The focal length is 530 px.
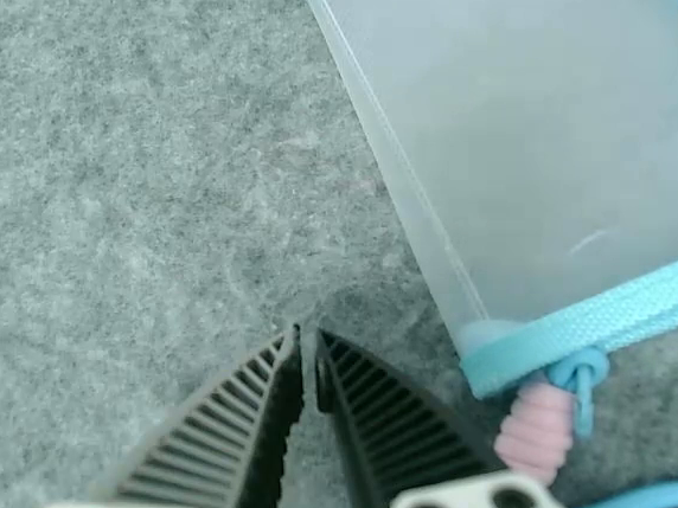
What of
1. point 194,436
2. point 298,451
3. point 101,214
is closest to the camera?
point 194,436

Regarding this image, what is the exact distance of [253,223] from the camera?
0.165 m

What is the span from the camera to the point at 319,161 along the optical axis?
0.546 ft

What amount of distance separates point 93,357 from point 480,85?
0.468 feet

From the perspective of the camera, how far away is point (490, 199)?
0.497 ft

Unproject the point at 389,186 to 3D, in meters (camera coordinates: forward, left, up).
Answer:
(0.159, -0.015, 0.020)

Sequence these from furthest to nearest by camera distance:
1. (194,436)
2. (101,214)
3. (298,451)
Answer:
(101,214), (298,451), (194,436)

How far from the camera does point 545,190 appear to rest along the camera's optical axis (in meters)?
0.149

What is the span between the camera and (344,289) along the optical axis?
0.153m

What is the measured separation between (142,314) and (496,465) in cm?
11.7

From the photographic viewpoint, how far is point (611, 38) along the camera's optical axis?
158 mm

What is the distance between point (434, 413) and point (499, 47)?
0.391 ft

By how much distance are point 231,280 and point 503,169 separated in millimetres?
86

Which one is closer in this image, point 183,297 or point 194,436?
point 194,436

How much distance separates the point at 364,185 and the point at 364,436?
85 millimetres

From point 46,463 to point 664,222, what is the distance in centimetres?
18.5

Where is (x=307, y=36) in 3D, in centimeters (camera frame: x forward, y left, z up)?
(18.1, 1.0, 7.3)

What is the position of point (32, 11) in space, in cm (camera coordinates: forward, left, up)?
(21.2, 11.8, 9.4)

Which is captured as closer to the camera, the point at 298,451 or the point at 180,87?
the point at 298,451

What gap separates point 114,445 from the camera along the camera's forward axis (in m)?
0.154

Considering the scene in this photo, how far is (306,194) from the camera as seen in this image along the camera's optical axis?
0.164 metres

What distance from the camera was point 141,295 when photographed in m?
0.166

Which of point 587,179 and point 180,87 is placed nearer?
point 587,179
